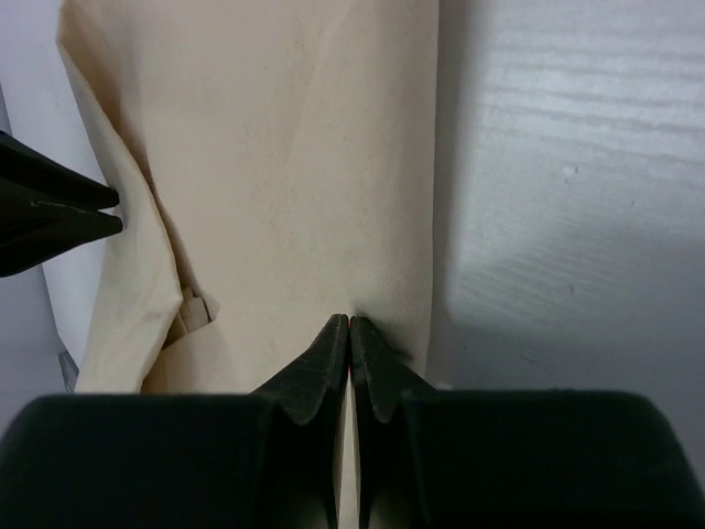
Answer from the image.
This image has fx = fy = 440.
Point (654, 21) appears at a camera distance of 3.1 inches.
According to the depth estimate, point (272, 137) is 6.8 inches from the camera.
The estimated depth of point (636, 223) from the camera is 3.5 inches.
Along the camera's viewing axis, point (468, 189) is 4.5 inches out.
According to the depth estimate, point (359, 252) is 5.8 inches from the camera.
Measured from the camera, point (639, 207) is 3.4 inches away.
